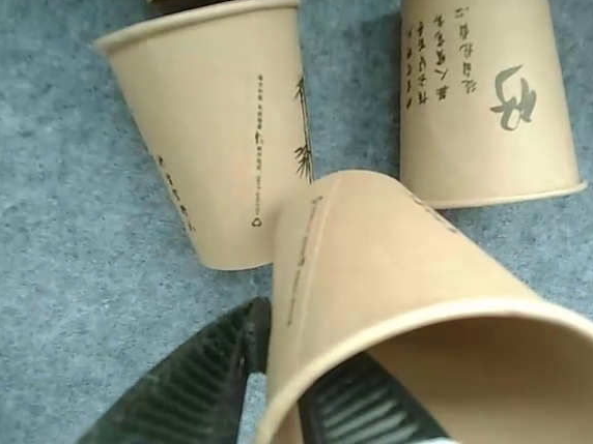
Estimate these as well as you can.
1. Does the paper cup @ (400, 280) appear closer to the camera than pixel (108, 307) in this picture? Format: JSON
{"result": true}
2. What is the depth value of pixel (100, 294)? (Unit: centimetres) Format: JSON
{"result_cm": 23.4}
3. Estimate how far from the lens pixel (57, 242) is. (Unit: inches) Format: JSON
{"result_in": 8.9}
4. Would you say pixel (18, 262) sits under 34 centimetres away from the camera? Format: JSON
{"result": true}
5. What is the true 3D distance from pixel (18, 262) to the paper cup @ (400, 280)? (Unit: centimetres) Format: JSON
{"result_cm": 20.9}
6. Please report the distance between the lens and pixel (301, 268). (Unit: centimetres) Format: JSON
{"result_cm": 11.0}
